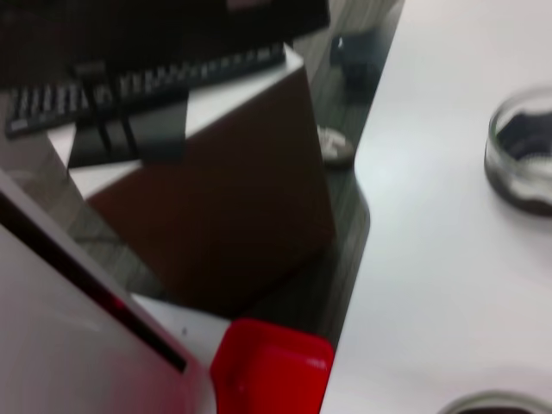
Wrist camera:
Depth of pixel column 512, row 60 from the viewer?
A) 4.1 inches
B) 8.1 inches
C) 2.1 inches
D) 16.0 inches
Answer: D
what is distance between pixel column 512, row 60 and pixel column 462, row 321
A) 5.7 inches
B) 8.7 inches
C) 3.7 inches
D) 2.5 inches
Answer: B
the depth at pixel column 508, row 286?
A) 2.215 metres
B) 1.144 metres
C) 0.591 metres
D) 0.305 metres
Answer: D
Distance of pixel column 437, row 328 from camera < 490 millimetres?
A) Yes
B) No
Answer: A
